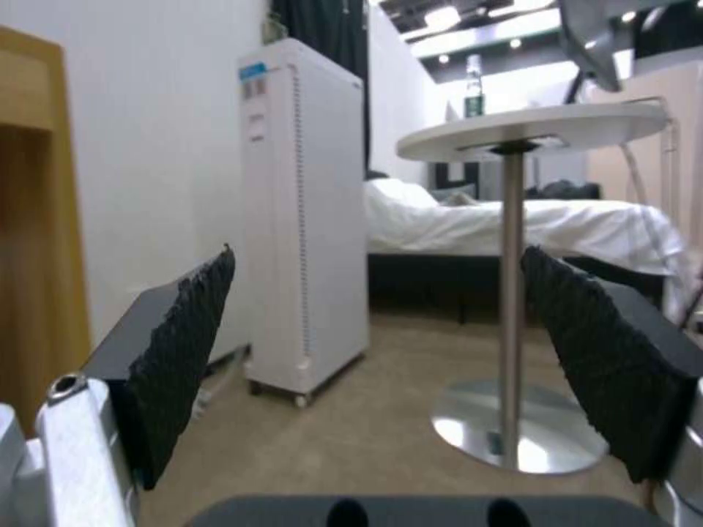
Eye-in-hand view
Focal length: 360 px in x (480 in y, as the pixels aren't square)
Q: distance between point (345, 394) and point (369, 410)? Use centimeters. 14.9 centimeters.
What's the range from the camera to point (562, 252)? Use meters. 1.747 meters.
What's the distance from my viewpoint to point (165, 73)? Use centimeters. 136.7 centimeters.
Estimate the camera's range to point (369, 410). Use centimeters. 126.0 centimeters.
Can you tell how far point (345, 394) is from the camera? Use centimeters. 137.9 centimeters.
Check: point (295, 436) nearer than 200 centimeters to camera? Yes.
